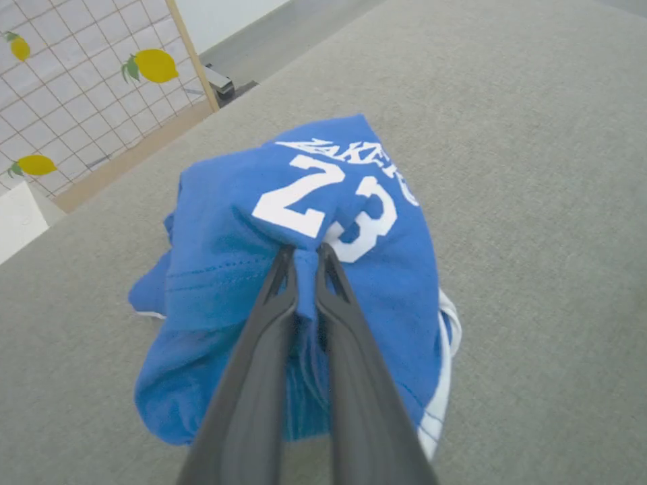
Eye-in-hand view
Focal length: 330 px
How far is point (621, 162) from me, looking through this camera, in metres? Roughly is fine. 0.27 metres.
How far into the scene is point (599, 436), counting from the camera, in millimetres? 194 millimetres.
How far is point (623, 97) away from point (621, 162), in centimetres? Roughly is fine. 9 centimetres.
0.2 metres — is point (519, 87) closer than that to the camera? No.
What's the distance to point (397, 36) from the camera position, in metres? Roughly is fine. 0.39 metres.
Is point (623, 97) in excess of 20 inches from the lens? No.
